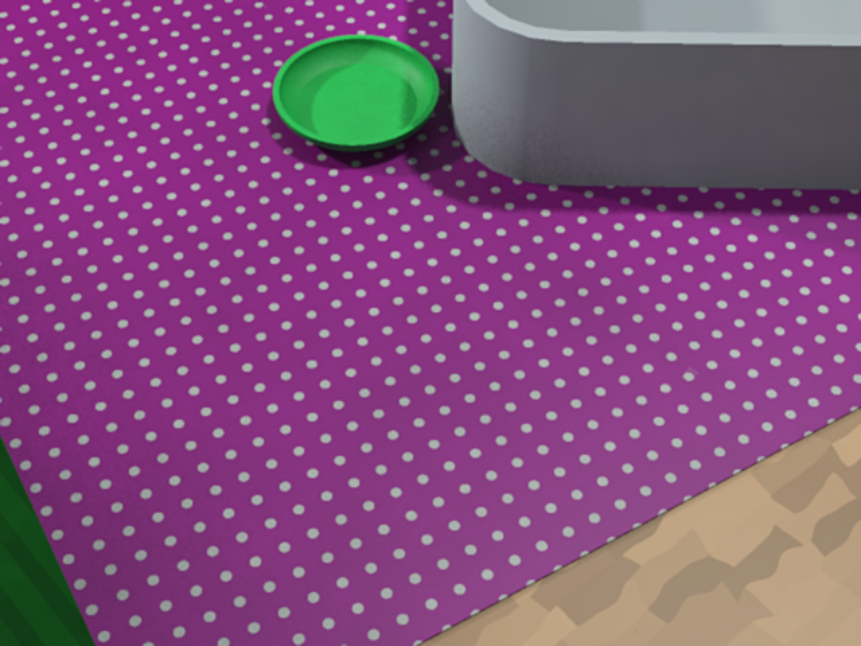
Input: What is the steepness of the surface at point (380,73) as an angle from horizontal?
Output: 1 deg
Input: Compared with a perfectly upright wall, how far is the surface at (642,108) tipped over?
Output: 0 deg
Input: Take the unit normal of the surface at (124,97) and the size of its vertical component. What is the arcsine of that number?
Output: 90 deg
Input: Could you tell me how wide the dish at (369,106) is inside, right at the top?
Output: 63 mm
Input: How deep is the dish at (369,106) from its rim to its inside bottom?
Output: 8 mm
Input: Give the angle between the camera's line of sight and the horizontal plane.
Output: 51 deg
